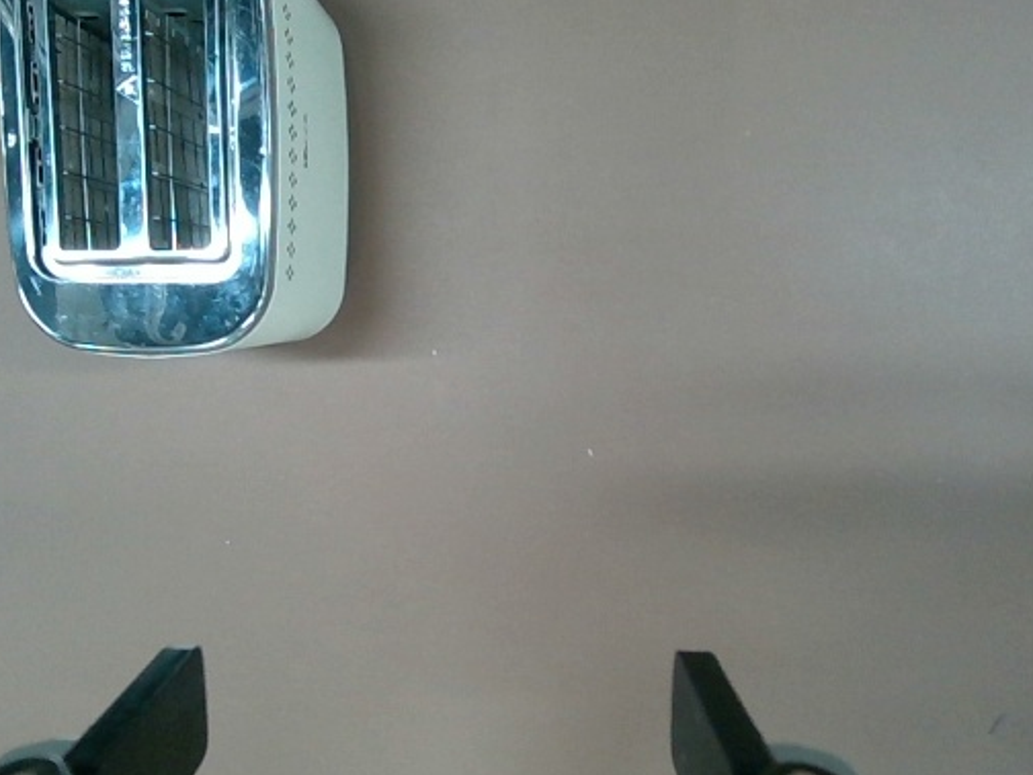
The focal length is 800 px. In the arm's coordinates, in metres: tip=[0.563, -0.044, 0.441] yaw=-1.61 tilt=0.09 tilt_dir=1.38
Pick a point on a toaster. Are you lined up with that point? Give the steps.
Toaster: at (175, 128)
Going straight down, the gripper lands at: (527, 436)
Error right in the picture ≈ -0.200 m
Error up in the picture ≈ 0.202 m
Picture right, in the arm's axes = (cos(yaw), sin(yaw)) = (cos(-1.61), sin(-1.61)) = (-0.039, -0.999)
Picture up, in the arm's axes = (-sin(yaw), cos(yaw)) = (0.999, -0.039)
Move = error right × picture right + error up × picture up = -0.200 × (-0.039, -0.999) + 0.202 × (0.999, -0.039) = (0.210, 0.192) m
New position = tip + move = (0.563, -0.044) + (0.210, 0.192) = (0.773, 0.148) m
Length of the move = √(0.210² + 0.192²) = 0.285 m
Lined up (within 0.02 m)? 0.285 ≥ 0.02, so no
